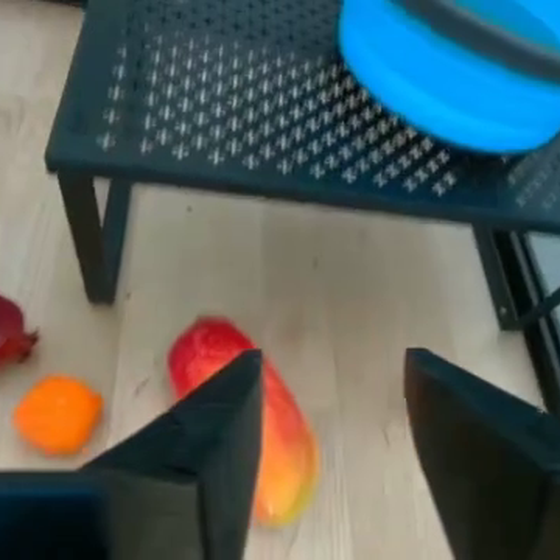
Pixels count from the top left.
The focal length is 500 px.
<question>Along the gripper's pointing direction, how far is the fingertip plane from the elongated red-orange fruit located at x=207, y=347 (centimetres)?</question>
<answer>15 centimetres</answer>
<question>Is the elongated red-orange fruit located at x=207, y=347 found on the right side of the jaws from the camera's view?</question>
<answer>No</answer>
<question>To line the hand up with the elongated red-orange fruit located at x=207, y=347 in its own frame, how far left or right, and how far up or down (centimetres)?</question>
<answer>Left 5 centimetres / down 7 centimetres</answer>
